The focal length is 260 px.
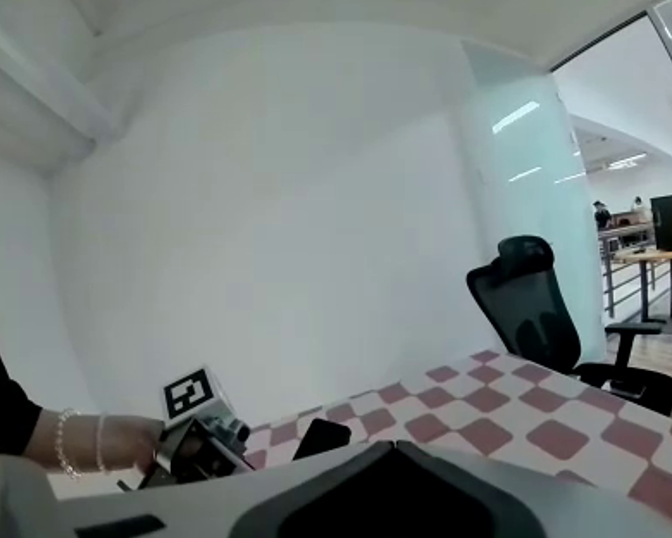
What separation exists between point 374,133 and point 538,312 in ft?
3.75

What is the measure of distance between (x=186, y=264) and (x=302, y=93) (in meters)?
0.96

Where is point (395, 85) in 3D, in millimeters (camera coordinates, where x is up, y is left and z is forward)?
(1005, -274, 1282)

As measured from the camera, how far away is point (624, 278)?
186.6 centimetres

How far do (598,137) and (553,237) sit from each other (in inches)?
82.58

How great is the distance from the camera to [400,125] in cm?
127.1

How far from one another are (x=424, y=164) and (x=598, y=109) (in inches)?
96.64

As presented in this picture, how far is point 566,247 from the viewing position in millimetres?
1331

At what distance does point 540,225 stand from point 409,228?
35.40 inches

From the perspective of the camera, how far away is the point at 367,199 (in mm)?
1235

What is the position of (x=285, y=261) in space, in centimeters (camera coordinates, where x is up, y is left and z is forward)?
(3.6, 22.6, 118.5)

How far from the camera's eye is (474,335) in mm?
1244

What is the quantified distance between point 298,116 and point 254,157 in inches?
11.50

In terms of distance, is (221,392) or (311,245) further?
(311,245)

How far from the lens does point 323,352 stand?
117.2 cm

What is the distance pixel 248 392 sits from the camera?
44.54 inches

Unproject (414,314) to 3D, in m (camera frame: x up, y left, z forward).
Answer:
(-0.220, -0.380, 1.221)

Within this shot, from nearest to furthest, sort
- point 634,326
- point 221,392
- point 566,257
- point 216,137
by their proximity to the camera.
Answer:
1. point 221,392
2. point 634,326
3. point 216,137
4. point 566,257

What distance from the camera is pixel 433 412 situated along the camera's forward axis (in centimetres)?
43.9

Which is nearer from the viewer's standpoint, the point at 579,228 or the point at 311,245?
the point at 311,245

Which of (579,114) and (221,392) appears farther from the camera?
(579,114)

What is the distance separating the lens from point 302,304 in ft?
3.87

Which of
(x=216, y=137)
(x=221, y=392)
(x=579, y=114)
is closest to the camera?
(x=221, y=392)
